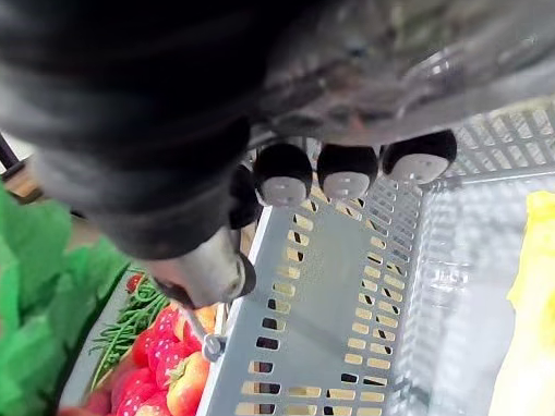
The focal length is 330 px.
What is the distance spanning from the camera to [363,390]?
26.1cm

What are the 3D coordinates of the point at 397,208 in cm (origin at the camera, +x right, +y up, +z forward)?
(11.1, -0.1, 30.8)

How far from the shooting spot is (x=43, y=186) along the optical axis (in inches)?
2.73

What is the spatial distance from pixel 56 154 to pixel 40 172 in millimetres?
11

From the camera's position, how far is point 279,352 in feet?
0.668

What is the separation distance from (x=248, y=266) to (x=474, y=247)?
0.777 feet

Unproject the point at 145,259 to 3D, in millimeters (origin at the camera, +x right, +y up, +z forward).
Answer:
(-32, -12, 79)

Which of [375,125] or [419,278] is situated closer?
[375,125]

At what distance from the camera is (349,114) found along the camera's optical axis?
0.069 m

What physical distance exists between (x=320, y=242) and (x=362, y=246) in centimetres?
5.0

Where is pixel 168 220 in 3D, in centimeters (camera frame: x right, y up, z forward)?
(-2.2, -0.3, 6.7)

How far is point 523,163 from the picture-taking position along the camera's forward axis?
266 millimetres

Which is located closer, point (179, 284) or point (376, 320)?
point (179, 284)

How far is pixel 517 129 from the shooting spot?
0.238 meters

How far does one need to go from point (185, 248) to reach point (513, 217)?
0.948 feet

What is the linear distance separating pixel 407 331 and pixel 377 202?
11.8 centimetres

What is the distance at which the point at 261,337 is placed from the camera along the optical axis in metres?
0.195

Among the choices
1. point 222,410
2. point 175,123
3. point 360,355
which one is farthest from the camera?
point 360,355

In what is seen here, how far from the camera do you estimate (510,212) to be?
273 mm

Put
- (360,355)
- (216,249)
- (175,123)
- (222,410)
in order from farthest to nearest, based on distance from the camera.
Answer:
(360,355) > (222,410) > (216,249) > (175,123)

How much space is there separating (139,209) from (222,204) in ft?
0.061

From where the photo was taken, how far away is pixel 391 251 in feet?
0.975

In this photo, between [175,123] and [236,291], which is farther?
[236,291]
